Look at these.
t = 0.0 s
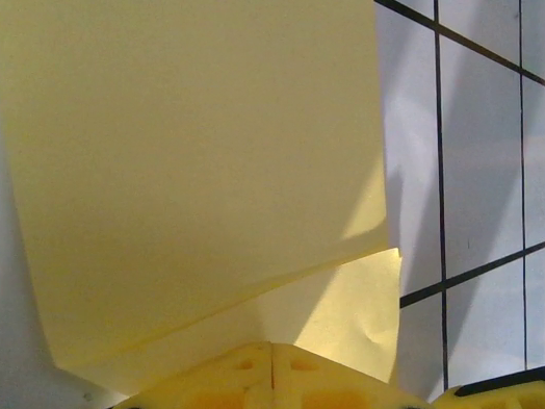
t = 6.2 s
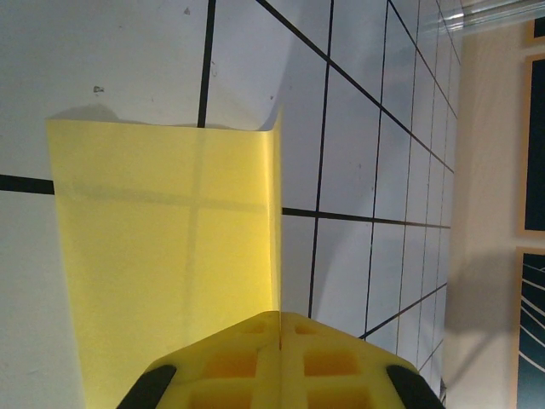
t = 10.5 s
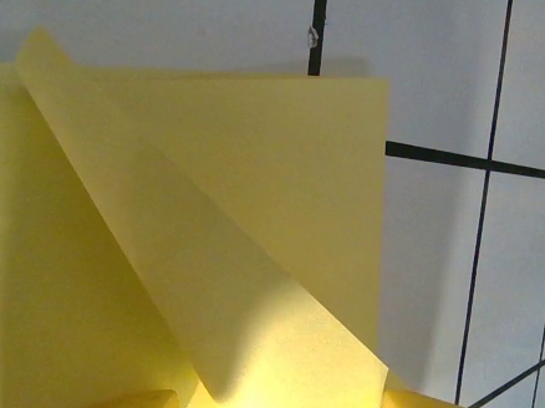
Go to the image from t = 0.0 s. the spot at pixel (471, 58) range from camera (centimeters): 18.2
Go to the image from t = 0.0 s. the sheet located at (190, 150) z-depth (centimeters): 8.5
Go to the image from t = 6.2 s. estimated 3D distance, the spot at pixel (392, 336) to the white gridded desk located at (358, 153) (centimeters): 21.2
